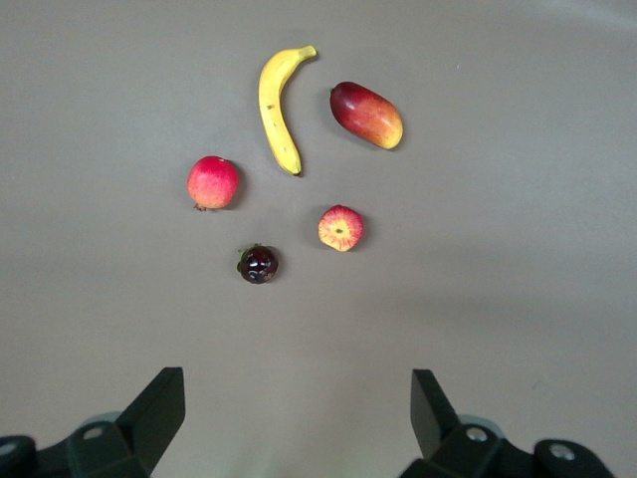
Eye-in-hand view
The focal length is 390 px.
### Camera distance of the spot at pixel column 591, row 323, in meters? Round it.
Seen from the camera, the spot at pixel column 591, row 323 lies at a depth of 0.62 meters.

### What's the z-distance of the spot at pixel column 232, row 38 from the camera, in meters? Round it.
In this image, the depth of the spot at pixel column 232, row 38 is roughly 0.59 meters.

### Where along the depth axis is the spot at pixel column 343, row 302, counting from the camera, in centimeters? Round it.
Relative to the camera, the spot at pixel column 343, row 302 sits at a depth of 64 centimeters.

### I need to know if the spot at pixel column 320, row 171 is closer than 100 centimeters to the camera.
yes

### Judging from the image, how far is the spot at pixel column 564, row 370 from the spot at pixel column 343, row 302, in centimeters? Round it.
Straight-line distance, the spot at pixel column 564, row 370 to the spot at pixel column 343, row 302: 38 centimeters.

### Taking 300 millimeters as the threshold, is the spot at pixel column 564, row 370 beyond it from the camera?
yes

